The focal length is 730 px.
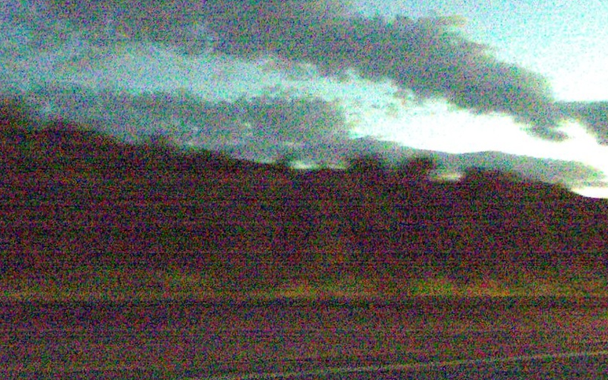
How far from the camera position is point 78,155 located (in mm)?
36913

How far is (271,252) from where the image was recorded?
132 feet

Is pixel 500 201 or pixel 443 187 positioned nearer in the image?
pixel 443 187

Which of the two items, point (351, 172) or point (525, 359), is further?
point (351, 172)

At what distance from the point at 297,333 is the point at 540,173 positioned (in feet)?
182

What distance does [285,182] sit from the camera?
44510 mm

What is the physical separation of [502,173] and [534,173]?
6.49m

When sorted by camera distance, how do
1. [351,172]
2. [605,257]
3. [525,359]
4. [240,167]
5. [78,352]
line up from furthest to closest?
[605,257]
[351,172]
[240,167]
[525,359]
[78,352]

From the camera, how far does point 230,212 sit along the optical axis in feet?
128

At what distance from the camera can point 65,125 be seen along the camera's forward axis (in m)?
49.9

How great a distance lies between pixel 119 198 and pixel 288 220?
1138 centimetres

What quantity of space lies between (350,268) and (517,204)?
1739 cm

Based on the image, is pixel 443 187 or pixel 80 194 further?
pixel 443 187

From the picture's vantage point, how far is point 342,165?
183ft

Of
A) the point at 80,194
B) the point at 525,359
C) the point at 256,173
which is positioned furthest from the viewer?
the point at 256,173

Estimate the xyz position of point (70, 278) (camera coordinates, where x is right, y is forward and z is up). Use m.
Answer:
(-10.79, 32.69, -3.91)

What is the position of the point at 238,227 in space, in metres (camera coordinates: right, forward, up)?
(-3.54, 38.95, -1.96)

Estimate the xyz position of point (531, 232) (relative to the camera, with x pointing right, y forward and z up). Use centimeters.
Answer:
(1665, 5558, -308)

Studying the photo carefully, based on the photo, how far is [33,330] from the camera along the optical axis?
29.9ft

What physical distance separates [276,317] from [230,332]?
89 centimetres

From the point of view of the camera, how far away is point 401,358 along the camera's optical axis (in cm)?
1181

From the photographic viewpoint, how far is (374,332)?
12.4m

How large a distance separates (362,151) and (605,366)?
147 feet
